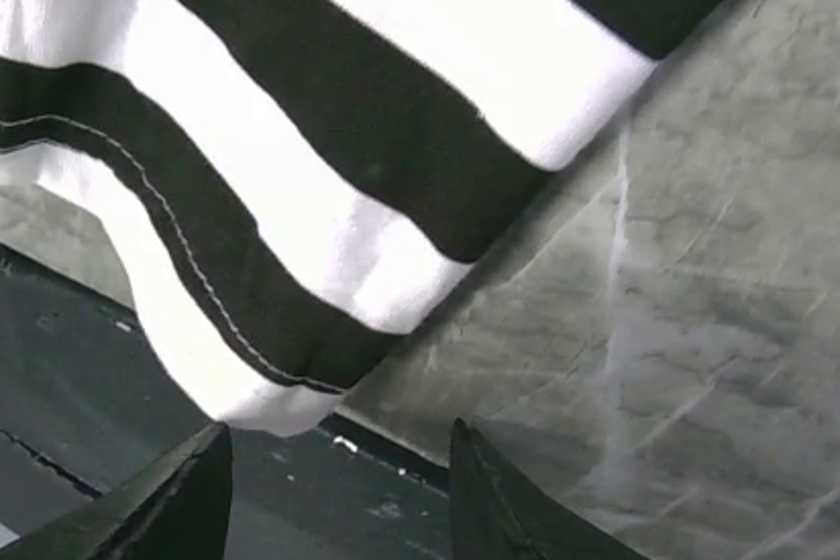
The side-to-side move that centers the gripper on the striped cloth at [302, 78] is 4 mm to the left.
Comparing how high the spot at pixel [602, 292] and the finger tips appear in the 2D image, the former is higher.
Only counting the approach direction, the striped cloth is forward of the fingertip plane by 22 mm.
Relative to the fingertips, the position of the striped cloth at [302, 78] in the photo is higher.
